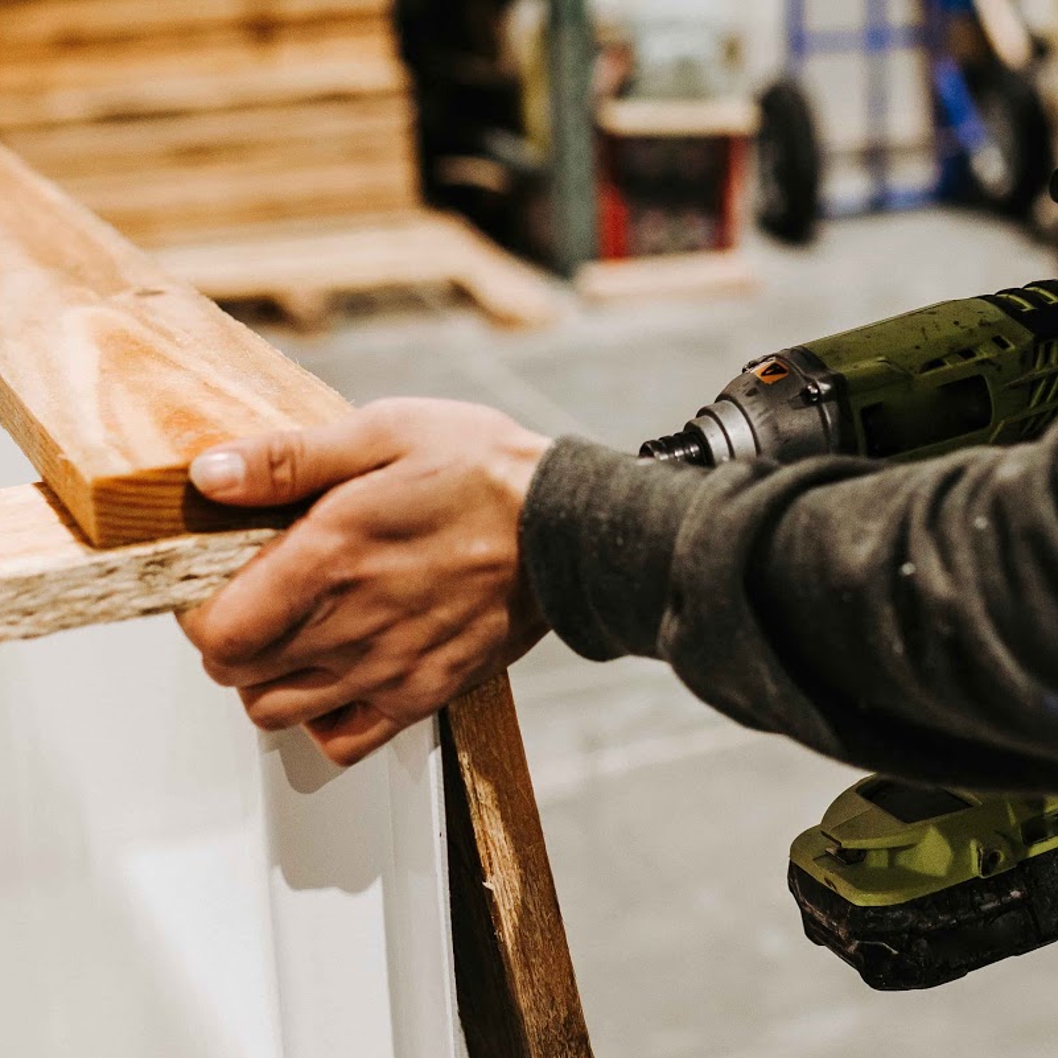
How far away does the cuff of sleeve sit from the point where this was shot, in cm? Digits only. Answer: 84.9
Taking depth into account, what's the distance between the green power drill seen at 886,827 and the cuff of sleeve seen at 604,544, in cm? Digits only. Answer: 19.3
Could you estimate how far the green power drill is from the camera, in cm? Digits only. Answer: 96.6
